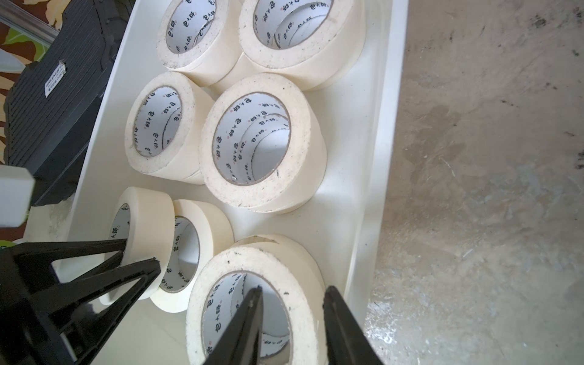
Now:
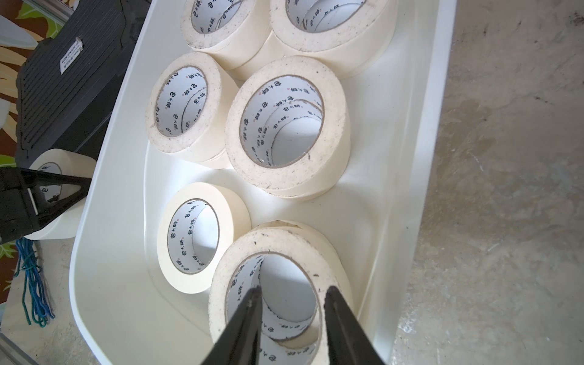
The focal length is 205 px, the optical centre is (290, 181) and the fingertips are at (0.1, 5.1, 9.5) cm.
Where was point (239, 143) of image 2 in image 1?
[212, 162]
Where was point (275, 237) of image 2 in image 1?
[247, 255]
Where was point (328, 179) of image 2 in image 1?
[302, 193]
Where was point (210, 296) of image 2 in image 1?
[187, 317]
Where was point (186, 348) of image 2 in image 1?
out of view
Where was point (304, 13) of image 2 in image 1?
[275, 28]
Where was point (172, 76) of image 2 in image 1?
[149, 97]
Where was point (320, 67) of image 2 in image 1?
[286, 83]
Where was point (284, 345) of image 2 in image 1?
[264, 363]
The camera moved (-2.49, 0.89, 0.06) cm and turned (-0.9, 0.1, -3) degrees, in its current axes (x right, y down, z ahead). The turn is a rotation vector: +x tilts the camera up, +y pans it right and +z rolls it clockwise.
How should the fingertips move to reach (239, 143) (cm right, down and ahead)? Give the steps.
Same point in image 1: (212, 162)
Lens distortion: small
With the camera's turn undone = (212, 162) rotated by (0.9, -0.1, 3) degrees = (213, 155)
Disparity in x = 213 − 239 = -26 px
Pixels from centre = 213 − 290 = -77 px
Depth = (focal length × move right − pixels from centre × move ahead) / disparity = (205 × (-2.49) − (-77) × 0.06) / (-26) = (-510.45 − (-4.62)) / (-26) = -505.83 / (-26) = 19.5 cm
Right of the camera ≈ -4.8 cm
Down from the camera ≈ -3.4 cm
From the fingertips = (right, down, depth) − fingertips = (-4.8, -3.4, 19.5) − (0.1, 5.1, 9.5) = (-4.9, -8.5, 10.0) cm
Between the fingers? no
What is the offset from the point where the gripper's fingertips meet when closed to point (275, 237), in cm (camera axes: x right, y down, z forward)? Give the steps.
Same point in image 1: (247, 255)
Lens distortion: small
With the camera's turn undone = (247, 255) rotated by (0.9, -0.1, 3) degrees = (243, 249)
Disparity in x = 243 − 275 = -32 px
Pixels from centre = 243 − 290 = -47 px
Depth = (focal length × move right − pixels from centre × move ahead) / disparity = (205 × (-2.49) − (-47) × 0.06) / (-32) = (-510.45 − (-2.82)) / (-32) = -507.63 / (-32) = 15.9 cm
Right of the camera ≈ -1.1 cm
Down from the camera ≈ 4.0 cm
From the fingertips = (right, down, depth) − fingertips = (-1.1, 4.0, 15.9) − (0.1, 5.1, 9.5) = (-1.2, -1.1, 6.4) cm
Between the fingers? no
